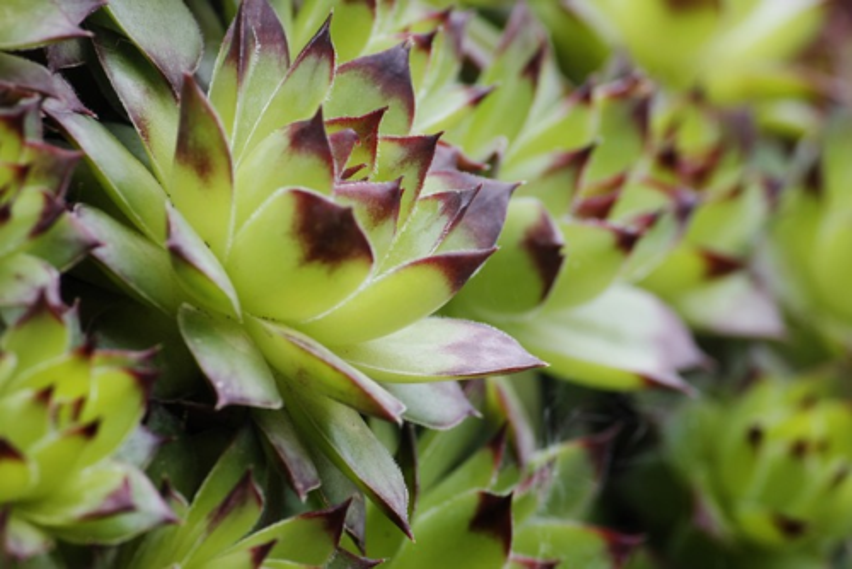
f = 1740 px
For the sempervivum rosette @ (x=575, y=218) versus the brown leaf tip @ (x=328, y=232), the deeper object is the sempervivum rosette.
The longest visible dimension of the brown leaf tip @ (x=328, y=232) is 0.4 inches.
